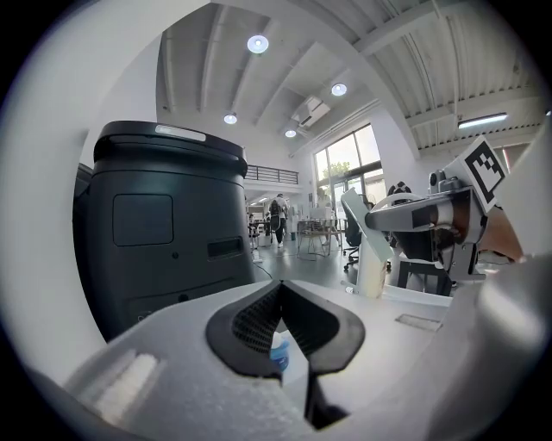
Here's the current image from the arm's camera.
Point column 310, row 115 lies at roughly 4123mm from the camera.
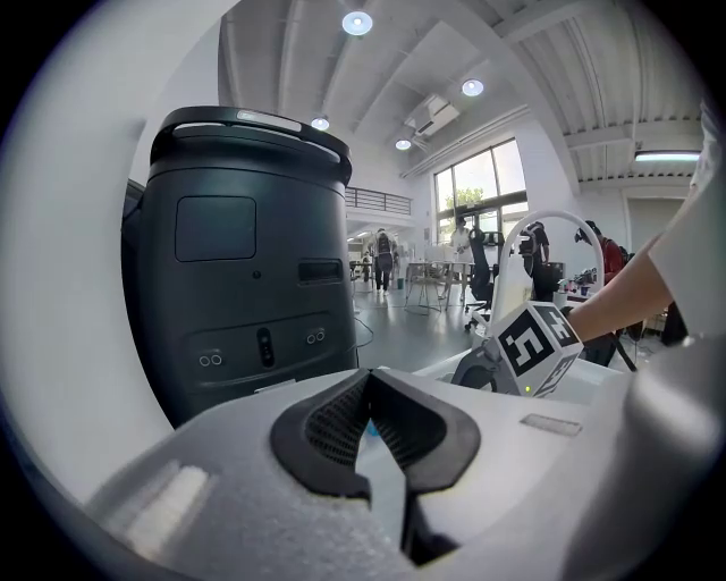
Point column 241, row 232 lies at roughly 280mm from the camera.
